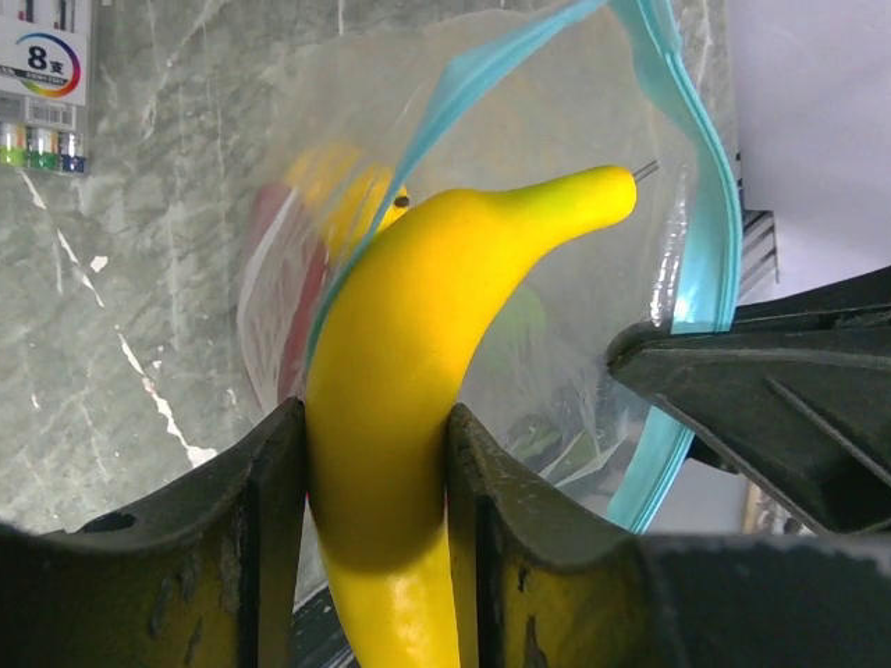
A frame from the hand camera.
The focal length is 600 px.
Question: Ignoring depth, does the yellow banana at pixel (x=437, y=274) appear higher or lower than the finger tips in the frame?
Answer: higher

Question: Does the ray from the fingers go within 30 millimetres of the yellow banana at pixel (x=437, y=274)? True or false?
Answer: false

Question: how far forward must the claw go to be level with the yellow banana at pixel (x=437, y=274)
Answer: 0.007 metres

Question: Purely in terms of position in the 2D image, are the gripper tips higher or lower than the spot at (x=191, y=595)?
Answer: higher

